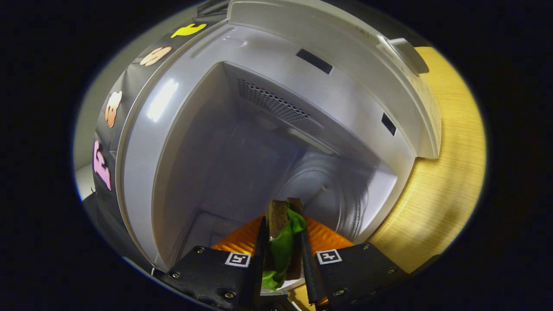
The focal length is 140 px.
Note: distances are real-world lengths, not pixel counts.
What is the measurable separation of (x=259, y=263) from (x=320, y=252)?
36 mm

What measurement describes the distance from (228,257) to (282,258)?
43 mm

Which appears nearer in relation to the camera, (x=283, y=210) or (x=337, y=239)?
(x=337, y=239)

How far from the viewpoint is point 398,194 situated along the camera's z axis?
11.0cm

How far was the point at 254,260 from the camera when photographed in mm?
62

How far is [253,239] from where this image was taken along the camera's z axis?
8.9 centimetres

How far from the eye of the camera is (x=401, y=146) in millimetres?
95

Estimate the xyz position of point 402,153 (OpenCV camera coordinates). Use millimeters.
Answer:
(117, -8, 98)

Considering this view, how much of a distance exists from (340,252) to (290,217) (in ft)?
0.191

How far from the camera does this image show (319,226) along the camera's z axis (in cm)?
10.6

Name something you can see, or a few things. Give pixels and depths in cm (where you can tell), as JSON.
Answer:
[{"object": "orange ribbed plate", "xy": [322, 237], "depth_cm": 8.8}, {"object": "sandwich", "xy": [283, 235]}]

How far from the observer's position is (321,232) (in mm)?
96

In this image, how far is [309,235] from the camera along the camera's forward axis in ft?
0.305

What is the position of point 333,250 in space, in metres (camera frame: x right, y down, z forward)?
(0.032, 0.061, 0.063)

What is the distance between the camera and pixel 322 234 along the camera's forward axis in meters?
0.092

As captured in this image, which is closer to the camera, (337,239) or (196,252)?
(196,252)

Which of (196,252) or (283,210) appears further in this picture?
(283,210)

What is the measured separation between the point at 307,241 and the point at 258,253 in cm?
3.6
